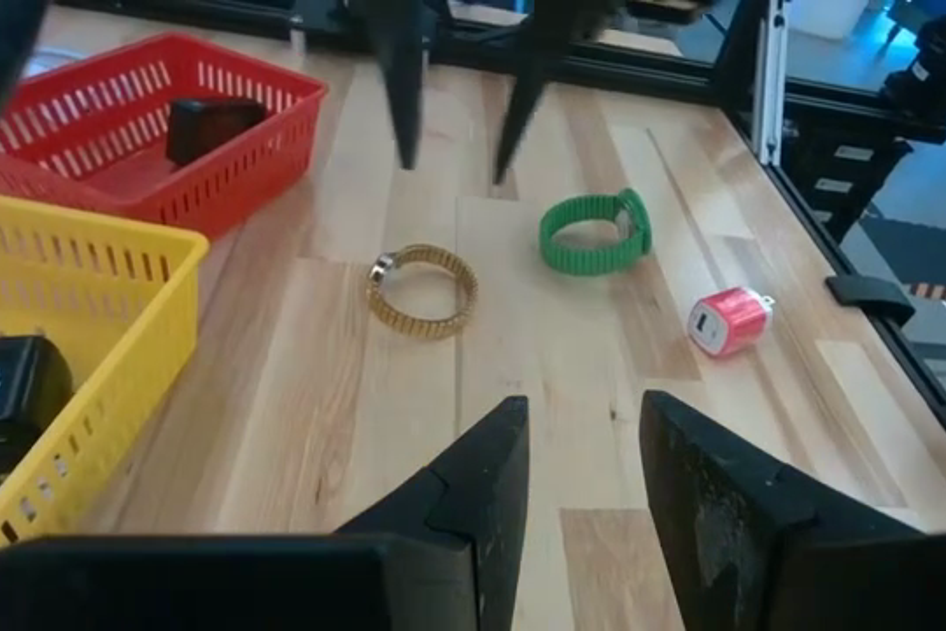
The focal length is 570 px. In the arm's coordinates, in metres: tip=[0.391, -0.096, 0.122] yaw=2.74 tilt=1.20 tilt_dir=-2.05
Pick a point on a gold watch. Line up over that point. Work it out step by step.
Gold watch: at (431, 330)
Going straight down, the gripper lands: below the picture
Error right in the picture ≈ -0.044 m
Error up in the picture ≈ 0.143 m
Picture right, in the arm's axes = (cos(yaw), sin(yaw)) = (cos(2.74), sin(2.74)) = (-0.920, 0.391)
Picture up, in the arm's axes = (-sin(yaw), cos(yaw)) = (-0.391, -0.920)
Move = error right * picture right + error up * picture up = -0.044 * (-0.920, 0.391) + 0.143 * (-0.391, -0.920) = (-0.015, -0.149) m
New position = tip + move = (0.391, -0.096) + (-0.015, -0.149) = (0.376, -0.245) m
Distance to move = sqrt((-0.015)^2 + (-0.149)^2) = 0.150 m
Lined up before moving (within 0.02 m)? 0.150 >= 0.02, so no
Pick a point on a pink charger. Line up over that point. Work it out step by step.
Pink charger: at (731, 314)
Going straight down, the gripper lands: below the picture
Error right in the picture ≈ 0.114 m
Error up in the picture ≈ 0.162 m
Picture right, in the arm's axes = (cos(yaw), sin(yaw)) = (cos(2.74), sin(2.74)) = (-0.920, 0.391)
Picture up, in the arm's axes = (-sin(yaw), cos(yaw)) = (-0.391, -0.920)
Move = error right * picture right + error up * picture up = 0.114 * (-0.920, 0.391) + 0.162 * (-0.391, -0.920) = (-0.168, -0.104) m
New position = tip + move = (0.391, -0.096) + (-0.168, -0.104) = (0.223, -0.200) m
Distance to move = sqrt((-0.168)^2 + (-0.104)^2) = 0.198 m
Lined up before moving (within 0.02 m)? 0.198 >= 0.02, so no
